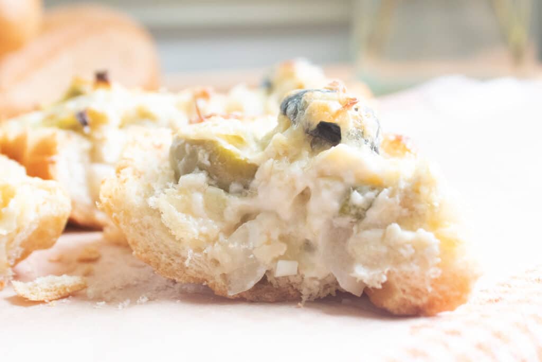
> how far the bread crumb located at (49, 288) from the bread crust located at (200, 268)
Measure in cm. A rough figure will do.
3 centimeters
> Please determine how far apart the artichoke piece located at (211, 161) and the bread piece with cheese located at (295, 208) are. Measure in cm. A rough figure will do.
2 centimeters
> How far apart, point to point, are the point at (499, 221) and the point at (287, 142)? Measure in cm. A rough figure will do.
8 centimeters
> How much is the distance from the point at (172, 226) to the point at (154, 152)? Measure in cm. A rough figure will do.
3 centimeters
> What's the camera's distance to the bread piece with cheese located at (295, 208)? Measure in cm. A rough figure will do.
22 centimeters
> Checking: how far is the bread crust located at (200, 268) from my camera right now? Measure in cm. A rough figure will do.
22 centimeters
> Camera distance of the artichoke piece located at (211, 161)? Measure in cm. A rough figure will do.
22 centimeters
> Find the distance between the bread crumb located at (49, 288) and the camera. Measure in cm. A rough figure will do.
23 centimeters
